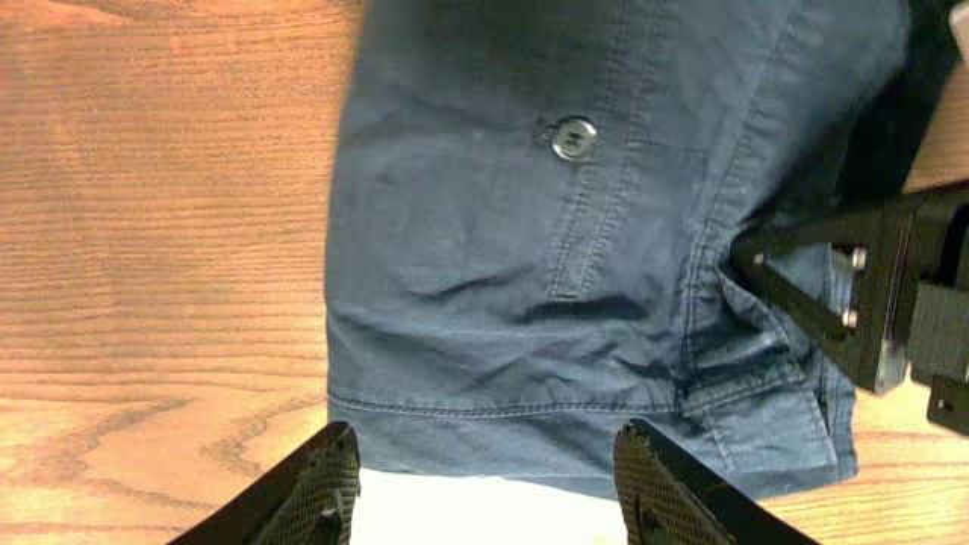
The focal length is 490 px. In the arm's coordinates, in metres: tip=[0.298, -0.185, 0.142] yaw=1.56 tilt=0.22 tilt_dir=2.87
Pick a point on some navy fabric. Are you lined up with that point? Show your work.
Navy fabric: pixel (547, 317)
Where the gripper would land: (468, 272)
Offset right in the image ~ 0.038 m
Offset up in the image ~ -0.023 m
Image right, in the arm's axes = (cos(yaw), sin(yaw)) = (cos(1.56), sin(1.56)) = (0.011, 1.000)
Image up, in the arm's axes = (-sin(yaw), cos(yaw)) = (-1.000, 0.011)
Move = offset right * image right + offset up * image up = 0.038 * (0.011, 1.000) + (-0.023) * (-1.000, 0.011) = (0.023, 0.038) m
Goal = tip + move = (0.298, -0.185) + (0.023, 0.038) = (0.321, -0.147) m
Length of the move = sqrt(0.023**2 + 0.038**2) = 0.044 m
Lined up (within 0.02 m)? 0.044 >= 0.02, so no
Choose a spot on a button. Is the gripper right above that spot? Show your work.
Button: pixel (573, 141)
Where the gripper would land: (468, 272)
Offset right in the image ~ 0.046 m
Offset up in the image ~ 0.061 m
Image right, in the arm's axes = (cos(yaw), sin(yaw)) = (cos(1.56), sin(1.56)) = (0.011, 1.000)
Image up, in the arm's axes = (-sin(yaw), cos(yaw)) = (-1.000, 0.011)
Move = offset right * image right + offset up * image up = 0.046 * (0.011, 1.000) + 0.061 * (-1.000, 0.011) = (-0.060, 0.047) m
Goal = tip + move = (0.298, -0.185) + (-0.060, 0.047) = (0.238, -0.138) m
Length of the move = sqrt((-0.060)**2 + 0.047**2) = 0.076 m
Lined up (within 0.02 m)? 0.076 >= 0.02, so no
